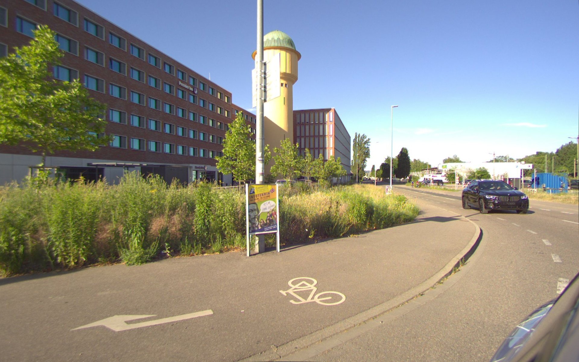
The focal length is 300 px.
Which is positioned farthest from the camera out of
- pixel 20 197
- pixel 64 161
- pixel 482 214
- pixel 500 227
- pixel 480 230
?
pixel 64 161

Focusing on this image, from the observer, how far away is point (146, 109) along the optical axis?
42.0 metres

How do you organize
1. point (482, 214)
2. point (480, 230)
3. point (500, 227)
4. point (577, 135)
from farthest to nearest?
point (577, 135), point (482, 214), point (500, 227), point (480, 230)

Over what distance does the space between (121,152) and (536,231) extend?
40632mm

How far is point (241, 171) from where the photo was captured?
1745 centimetres

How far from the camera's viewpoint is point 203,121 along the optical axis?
56457mm

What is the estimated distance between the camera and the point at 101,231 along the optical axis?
592 cm

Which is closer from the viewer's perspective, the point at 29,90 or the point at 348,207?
the point at 348,207

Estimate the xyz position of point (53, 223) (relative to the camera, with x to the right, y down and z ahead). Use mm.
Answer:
(-3430, 661, 4420)

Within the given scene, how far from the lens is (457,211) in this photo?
1532 cm

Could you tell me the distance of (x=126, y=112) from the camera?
3859 centimetres

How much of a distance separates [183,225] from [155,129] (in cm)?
4221

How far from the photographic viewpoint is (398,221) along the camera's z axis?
32.0ft

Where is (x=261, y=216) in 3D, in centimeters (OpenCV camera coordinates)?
(-44, 70, 560)

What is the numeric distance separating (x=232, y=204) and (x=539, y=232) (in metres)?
9.09

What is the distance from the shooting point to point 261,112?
5.63 metres

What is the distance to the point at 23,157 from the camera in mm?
27227

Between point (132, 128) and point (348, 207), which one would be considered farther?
point (132, 128)

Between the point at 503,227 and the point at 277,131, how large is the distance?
64.8m

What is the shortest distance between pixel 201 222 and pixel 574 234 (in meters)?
10.3

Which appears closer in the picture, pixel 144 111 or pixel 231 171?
pixel 231 171

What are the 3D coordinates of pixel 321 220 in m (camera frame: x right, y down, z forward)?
(0.85, 1.00, 7.18)

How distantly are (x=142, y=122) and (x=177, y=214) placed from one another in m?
39.3
